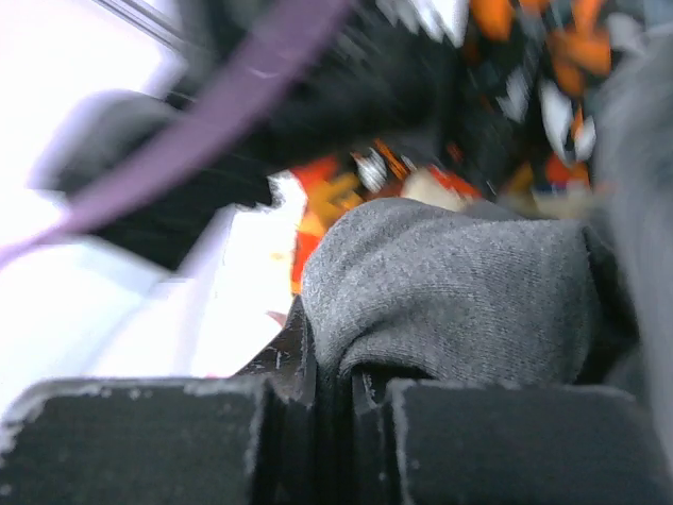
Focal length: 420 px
Let me know the depth of point (482, 71).
(a) 111 mm
(b) 54 mm
(c) 26 mm
(d) 228 mm
d
For this image, determine the depth of point (191, 333).
(a) 341 mm
(b) 715 mm
b
is point (166, 332) further away than 1000 mm from cam
(a) No
(b) Yes
a
Estimate the true distance between point (482, 71) and point (166, 332).
(a) 337 mm
(b) 181 mm
(c) 630 mm
(d) 1177 mm
c
What is the distance between the camera and point (547, 46)?
(a) 203 mm
(b) 964 mm
(c) 443 mm
a
I'd like to know the distance between point (406, 316) and point (191, 333).
(a) 450 mm
(b) 686 mm
b
